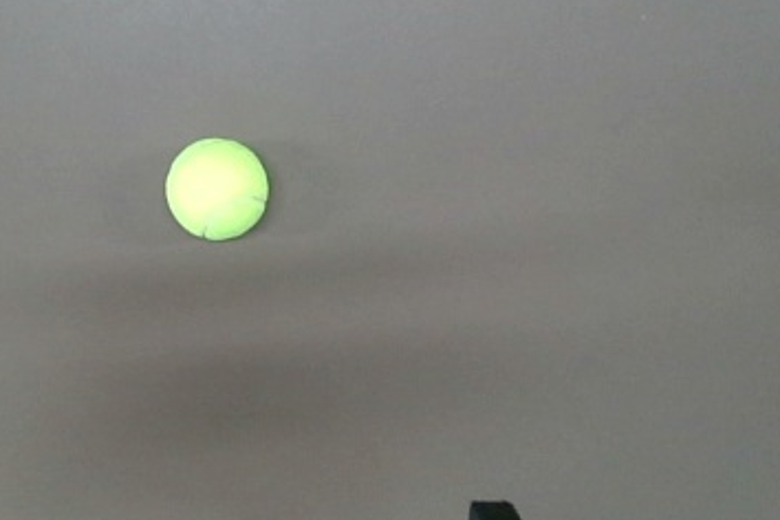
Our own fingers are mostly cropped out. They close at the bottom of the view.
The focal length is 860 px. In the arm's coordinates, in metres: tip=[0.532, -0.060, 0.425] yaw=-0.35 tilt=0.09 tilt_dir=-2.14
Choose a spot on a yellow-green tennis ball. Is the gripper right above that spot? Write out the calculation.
Yellow-green tennis ball: pixel (214, 188)
Spot straight below the gripper: (271, 169)
Offset right in the image ≈ -0.035 m
Offset up in the image ≈ -0.003 m
Image right, in the arm's axes = (cos(yaw), sin(yaw)) = (cos(-0.35), sin(-0.35)) = (0.939, -0.343)
Image up, in the arm's axes = (-sin(yaw), cos(yaw)) = (0.343, 0.939)
Move = offset right · image right + offset up · image up = -0.035 · (0.939, -0.343) + (-0.003) · (0.343, 0.939) = (-0.034, 0.009) m
Target = tip + move = (0.532, -0.060) + (-0.034, 0.009) = (0.498, -0.051) m
Length of the move = √((-0.034)² + 0.009²) = 0.035 m
Lined up (within 0.02 m)? 0.035 ≥ 0.02, so no
